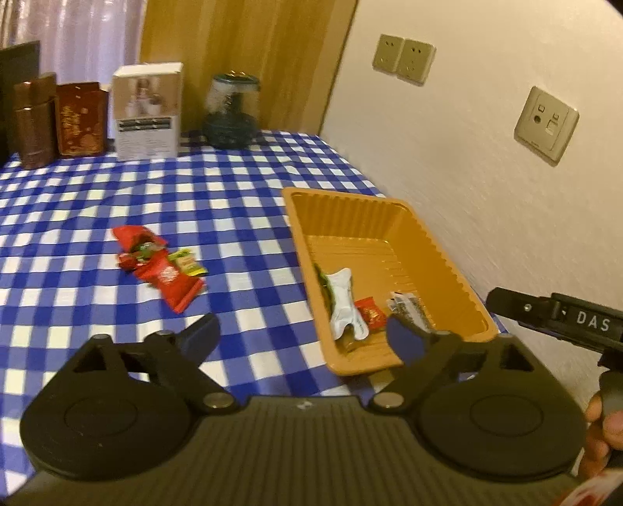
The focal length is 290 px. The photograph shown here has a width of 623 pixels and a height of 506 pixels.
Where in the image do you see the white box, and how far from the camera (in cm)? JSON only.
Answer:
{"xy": [147, 111], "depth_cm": 45.1}

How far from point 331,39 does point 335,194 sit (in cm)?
50.4

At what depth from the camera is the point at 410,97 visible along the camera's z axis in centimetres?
49.8

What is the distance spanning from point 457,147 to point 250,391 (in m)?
0.472

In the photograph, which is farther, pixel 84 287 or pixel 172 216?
pixel 172 216

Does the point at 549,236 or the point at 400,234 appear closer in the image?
the point at 549,236

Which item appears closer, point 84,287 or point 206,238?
point 84,287

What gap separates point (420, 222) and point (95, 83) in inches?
25.25

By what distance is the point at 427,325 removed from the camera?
0.315 meters

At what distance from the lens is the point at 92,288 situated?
0.274 meters

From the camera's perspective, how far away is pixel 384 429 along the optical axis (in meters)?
0.050

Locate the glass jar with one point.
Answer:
(233, 111)

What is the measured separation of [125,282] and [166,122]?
0.343 metres

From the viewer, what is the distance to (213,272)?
0.341 metres

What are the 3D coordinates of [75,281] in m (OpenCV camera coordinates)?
(-0.276, 0.043, 0.272)

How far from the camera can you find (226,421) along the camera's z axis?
0.053m

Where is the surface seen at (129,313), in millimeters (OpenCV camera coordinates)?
(-187, 73, 269)

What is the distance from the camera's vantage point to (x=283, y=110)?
71.9 cm

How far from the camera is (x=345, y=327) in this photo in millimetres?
292
